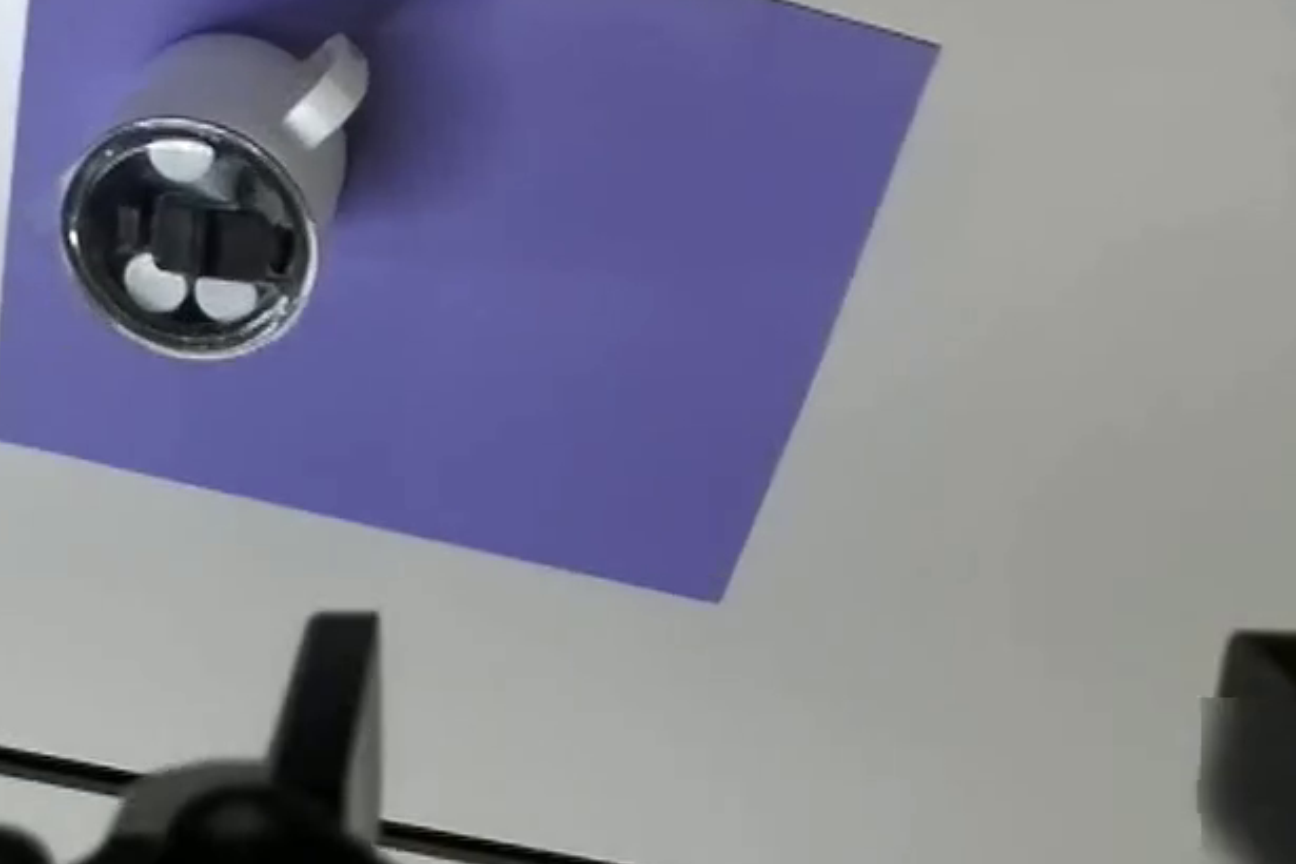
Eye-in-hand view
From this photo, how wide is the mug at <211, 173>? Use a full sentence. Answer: The physical width of the mug at <211, 173> comes out to 7.9 centimeters.
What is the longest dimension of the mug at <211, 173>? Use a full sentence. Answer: The length of the mug at <211, 173> is about 11.4 centimeters.
